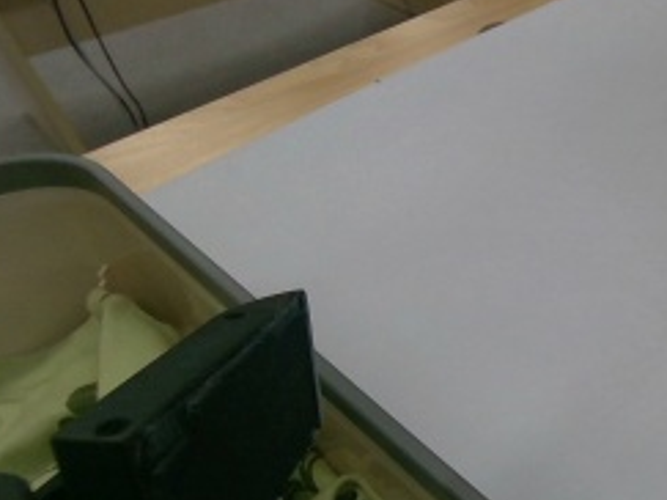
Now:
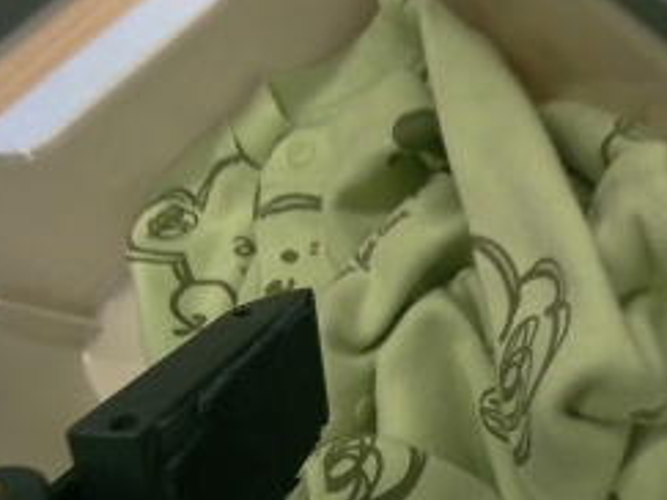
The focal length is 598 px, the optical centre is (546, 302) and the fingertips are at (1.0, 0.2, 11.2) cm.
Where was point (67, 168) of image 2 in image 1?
out of view
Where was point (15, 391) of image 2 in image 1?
out of view
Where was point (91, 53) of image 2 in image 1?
out of view
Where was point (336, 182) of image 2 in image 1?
[1, 446]
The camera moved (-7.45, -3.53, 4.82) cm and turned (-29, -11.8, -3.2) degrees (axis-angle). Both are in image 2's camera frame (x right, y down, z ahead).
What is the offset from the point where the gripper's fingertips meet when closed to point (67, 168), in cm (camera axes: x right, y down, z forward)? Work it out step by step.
Same point in image 1: out of view, so can't triangulate
Estimated depth ≈ 17.1 cm
Right of the camera ≈ -13.9 cm
Down from the camera ≈ -3.9 cm
Offset = (right, down, depth) − fingertips = (-13.9, -3.9, 17.1) − (1.0, 0.2, 11.2) = (-14.9, -4.1, 5.9) cm
Would closing now pinch that exact spot? no
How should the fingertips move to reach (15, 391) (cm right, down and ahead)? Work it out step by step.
Same point in image 1: out of view, so can't triangulate
Estimated depth ≈ 17.2 cm
Right of the camera ≈ -15.5 cm
Down from the camera ≈ 2.6 cm
Offset = (right, down, depth) − fingertips = (-15.5, 2.6, 17.2) − (1.0, 0.2, 11.2) = (-16.5, 2.4, 6.0) cm
Would closing now pinch that exact spot? no
